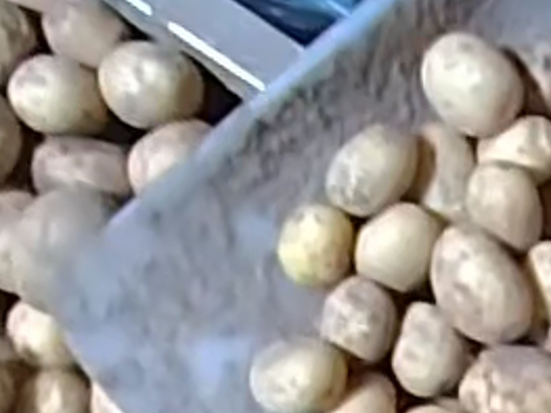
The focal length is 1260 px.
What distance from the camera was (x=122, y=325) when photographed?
451mm

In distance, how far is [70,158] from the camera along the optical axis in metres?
0.545

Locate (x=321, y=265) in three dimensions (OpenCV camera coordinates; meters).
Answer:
(0.017, 0.021, 0.453)

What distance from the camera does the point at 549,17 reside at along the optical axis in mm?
472

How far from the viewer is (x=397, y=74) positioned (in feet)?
1.533

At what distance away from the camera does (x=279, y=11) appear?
677 millimetres

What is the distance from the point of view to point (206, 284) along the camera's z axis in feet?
1.510

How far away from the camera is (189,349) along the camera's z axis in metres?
0.455

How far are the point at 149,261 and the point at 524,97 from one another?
0.486 feet

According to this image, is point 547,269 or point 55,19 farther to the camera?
point 55,19

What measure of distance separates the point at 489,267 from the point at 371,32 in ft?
0.308

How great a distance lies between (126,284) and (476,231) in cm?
12.5

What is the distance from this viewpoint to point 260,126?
17.79 inches

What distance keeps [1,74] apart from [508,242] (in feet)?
0.764

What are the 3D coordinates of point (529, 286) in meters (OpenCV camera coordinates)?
(0.088, 0.028, 0.433)

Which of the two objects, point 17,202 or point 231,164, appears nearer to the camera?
point 231,164

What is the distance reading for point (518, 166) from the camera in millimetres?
441

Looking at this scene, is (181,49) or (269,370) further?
(181,49)

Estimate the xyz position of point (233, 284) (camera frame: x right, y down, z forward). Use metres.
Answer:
(-0.015, 0.028, 0.462)

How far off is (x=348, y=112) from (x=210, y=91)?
0.369ft

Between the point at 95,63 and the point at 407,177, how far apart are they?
17.1 cm
